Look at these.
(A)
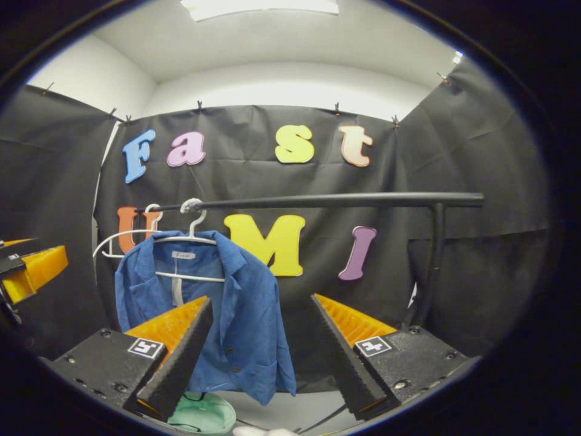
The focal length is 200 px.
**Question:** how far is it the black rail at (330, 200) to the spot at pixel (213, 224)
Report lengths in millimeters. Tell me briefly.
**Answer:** 677 mm

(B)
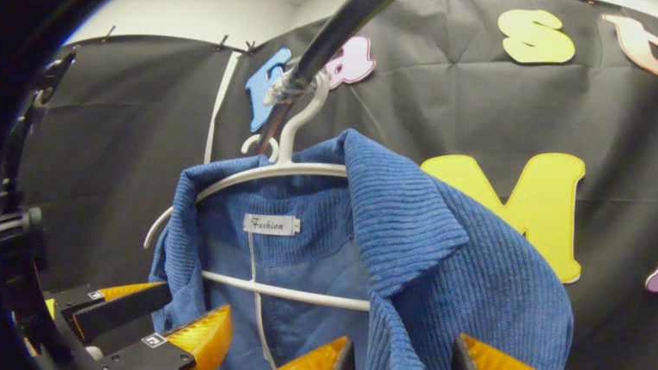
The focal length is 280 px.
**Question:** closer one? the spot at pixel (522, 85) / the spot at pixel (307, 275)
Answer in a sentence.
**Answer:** The spot at pixel (307, 275) is closer.

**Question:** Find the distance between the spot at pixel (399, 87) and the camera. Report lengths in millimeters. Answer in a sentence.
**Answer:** It's 645 mm away.

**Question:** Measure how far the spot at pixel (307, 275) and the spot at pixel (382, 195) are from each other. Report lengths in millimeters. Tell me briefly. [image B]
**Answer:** Roughly 104 mm.

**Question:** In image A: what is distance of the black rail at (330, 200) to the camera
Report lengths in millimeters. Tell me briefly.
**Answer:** Approximately 225 mm.

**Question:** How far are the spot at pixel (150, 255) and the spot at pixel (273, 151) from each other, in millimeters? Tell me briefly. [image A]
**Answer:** Close to 765 mm.

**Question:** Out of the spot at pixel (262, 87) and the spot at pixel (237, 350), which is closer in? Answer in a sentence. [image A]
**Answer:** That's the spot at pixel (237, 350).

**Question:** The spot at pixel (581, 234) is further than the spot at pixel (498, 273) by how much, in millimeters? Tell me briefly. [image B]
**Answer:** 243 mm.

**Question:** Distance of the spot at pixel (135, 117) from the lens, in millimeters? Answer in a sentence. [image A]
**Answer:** That's 959 mm.

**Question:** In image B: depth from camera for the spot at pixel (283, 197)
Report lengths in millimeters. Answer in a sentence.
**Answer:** Its depth is about 208 mm.

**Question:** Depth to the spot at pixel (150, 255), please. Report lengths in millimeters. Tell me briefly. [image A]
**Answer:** Looks like 317 mm.

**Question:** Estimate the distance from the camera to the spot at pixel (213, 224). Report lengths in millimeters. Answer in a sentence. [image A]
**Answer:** That's 784 mm.

